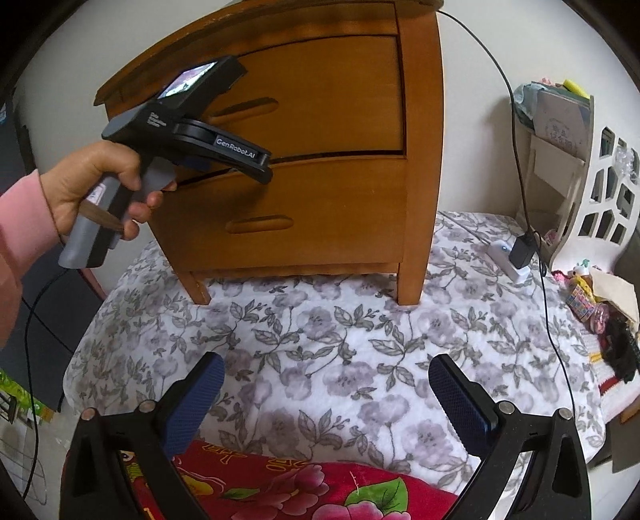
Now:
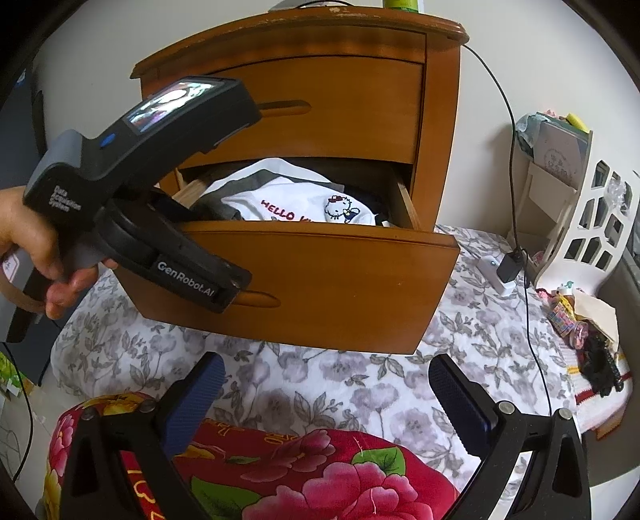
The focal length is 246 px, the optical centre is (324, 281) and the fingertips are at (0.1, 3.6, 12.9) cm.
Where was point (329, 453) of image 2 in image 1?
[321, 493]
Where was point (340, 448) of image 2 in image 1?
[334, 486]
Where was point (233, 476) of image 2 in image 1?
[226, 514]
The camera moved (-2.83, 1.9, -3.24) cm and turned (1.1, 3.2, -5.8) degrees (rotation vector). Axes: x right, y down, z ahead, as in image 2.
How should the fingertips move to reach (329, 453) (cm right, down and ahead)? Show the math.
Same point in image 1: (321, 493)
Lens distortion: too large to triangulate
Estimated depth ≈ 15.4 cm
Right of the camera ≈ 0.4 cm
Down from the camera ≈ 13.1 cm
From the fingertips = (right, down, depth) − fingertips = (0.4, 13.1, 15.4) − (0.1, 3.6, 12.9) = (0.3, 9.5, 2.5) cm
If I closed now, would that point be between the fingertips? no
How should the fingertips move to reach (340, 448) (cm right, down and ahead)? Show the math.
Same point in image 1: (334, 486)
Lens distortion: too large to triangulate
Estimated depth ≈ 15.9 cm
Right of the camera ≈ 1.3 cm
Down from the camera ≈ 12.9 cm
From the fingertips = (right, down, depth) − fingertips = (1.3, 12.9, 15.9) − (0.1, 3.6, 12.9) = (1.2, 9.3, 3.0) cm
If I closed now, would that point be between the fingertips? no
